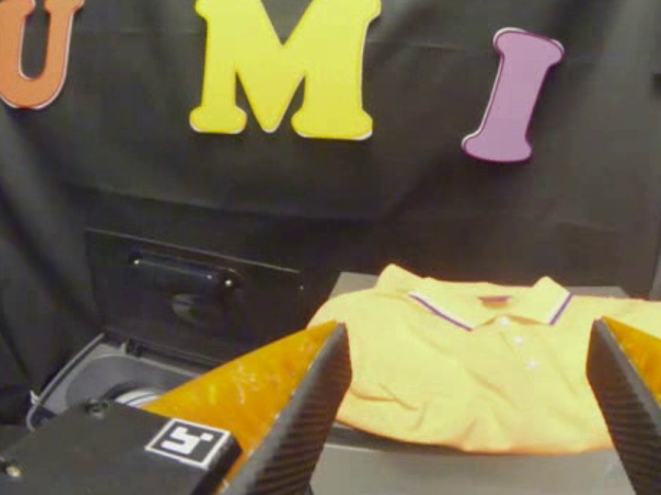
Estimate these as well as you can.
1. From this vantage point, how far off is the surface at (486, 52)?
74.8 cm
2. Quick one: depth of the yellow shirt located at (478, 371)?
38.9 cm
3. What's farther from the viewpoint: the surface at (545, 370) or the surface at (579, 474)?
The surface at (545, 370)
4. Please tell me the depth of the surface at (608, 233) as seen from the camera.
84.1 cm
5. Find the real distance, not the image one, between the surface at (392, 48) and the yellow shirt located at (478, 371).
66.2 cm
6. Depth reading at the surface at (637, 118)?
73.4 cm
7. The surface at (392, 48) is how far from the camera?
76.6 cm
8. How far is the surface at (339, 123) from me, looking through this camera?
83.6 cm
